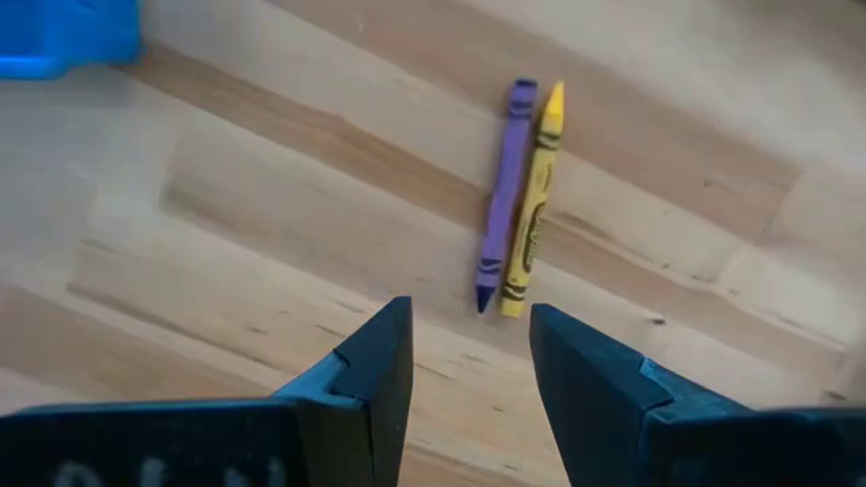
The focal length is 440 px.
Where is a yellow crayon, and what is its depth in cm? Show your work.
Location: (524, 248)
Edges: (509, 316), (561, 81)
Span in pixels = √((561 − 509)² + (316 − 81)²) = 241 px
Actual span ≈ 9.4 cm
Depth = focal length × actual span / span in pixels = 440 × 9.4 / 241 = 17.2 cm
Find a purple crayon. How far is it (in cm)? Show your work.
Location: (494, 248)
Edges: (482, 312), (527, 78)
Span in pixels = √((527 − 482)² + (312 − 78)²) = 238 px
Actual span ≈ 9.3 cm
Depth = focal length × actual span / span in pixels = 440 × 9.3 / 238 = 17.2 cm
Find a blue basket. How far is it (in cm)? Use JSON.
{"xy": [61, 34], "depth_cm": 10.4}
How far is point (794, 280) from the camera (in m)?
0.19
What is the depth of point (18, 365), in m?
0.18
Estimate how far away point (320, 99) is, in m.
0.16
